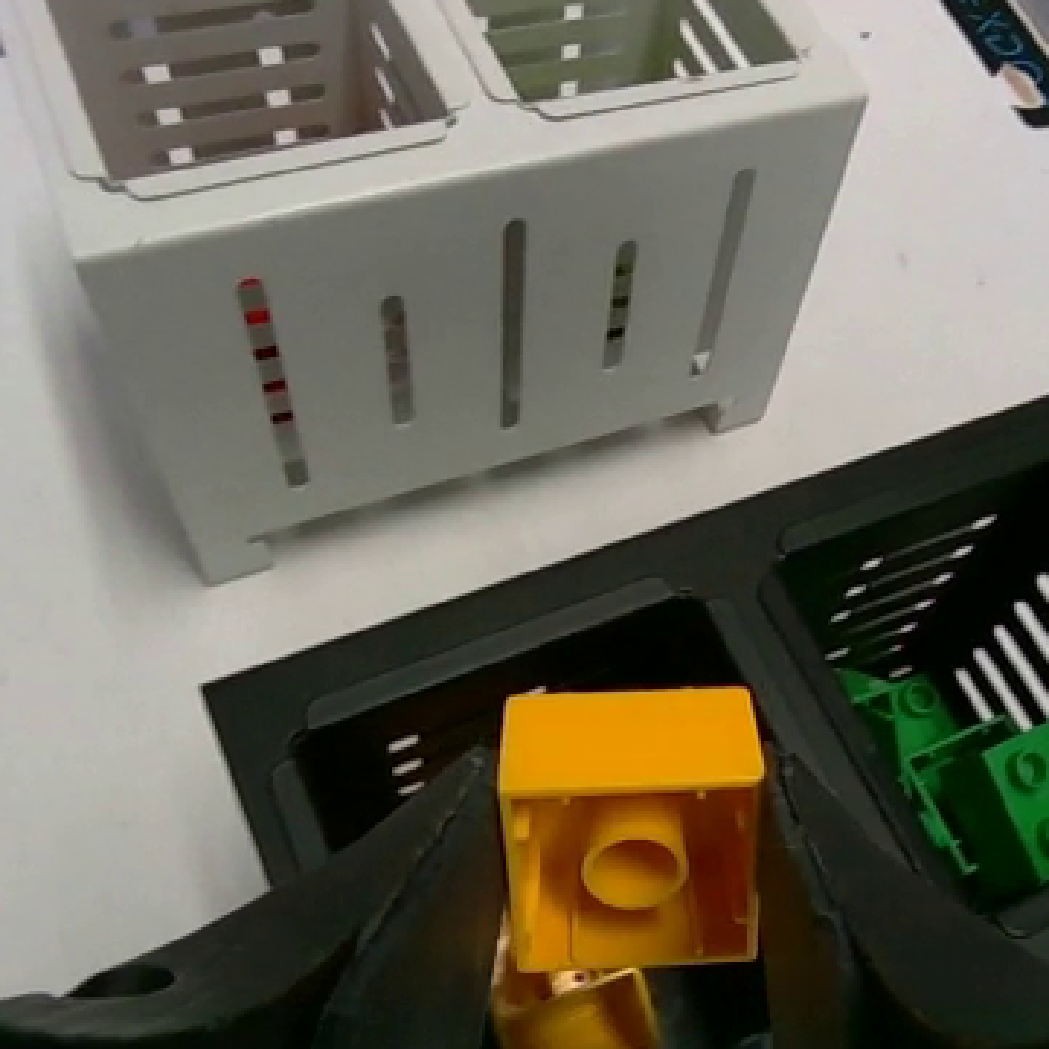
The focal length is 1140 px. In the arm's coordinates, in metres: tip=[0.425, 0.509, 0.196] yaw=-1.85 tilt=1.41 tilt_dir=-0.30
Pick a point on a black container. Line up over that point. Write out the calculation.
Black container: pixel (884, 565)
Going straight down, the gripper lands at: (632, 780)
Error right in the picture ≈ 0.061 m
Error up in the picture ≈ 0.079 m
Picture right, in the arm's axes = (cos(yaw), sin(yaw)) = (cos(-1.85), sin(-1.85)) = (-0.276, -0.961)
Picture up, in the arm's axes = (-sin(yaw), cos(yaw)) = (0.961, -0.276)
Move = error right × picture right + error up × picture up = 0.061 × (-0.276, -0.961) + 0.079 × (0.961, -0.276) = (0.059, -0.080) m
New position = tip + move = (0.425, 0.509) + (0.059, -0.080) = (0.484, 0.429) m
Distance to move = √(0.059² + (-0.080)²) = 0.099 m
Lined up already (within 0.02 m)? 0.099 ≥ 0.02, so no
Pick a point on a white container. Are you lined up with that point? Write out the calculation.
White container: pixel (425, 213)
Going straight down, the gripper lands at: (632, 780)
Error right in the picture ≈ -0.045 m
Error up in the picture ≈ 0.150 m
Picture right, in the arm's axes = (cos(yaw), sin(yaw)) = (cos(-1.85), sin(-1.85)) = (-0.276, -0.961)
Picture up, in the arm's axes = (-sin(yaw), cos(yaw)) = (0.961, -0.276)
Move = error right × picture right + error up × picture up = -0.045 × (-0.276, -0.961) + 0.150 × (0.961, -0.276) = (0.157, 0.002) m
New position = tip + move = (0.425, 0.509) + (0.157, 0.002) = (0.582, 0.511) m
Distance to move = √(0.157² + 0.002²) = 0.157 m
Lined up (within 0.02 m)? 0.157 ≥ 0.02, so no
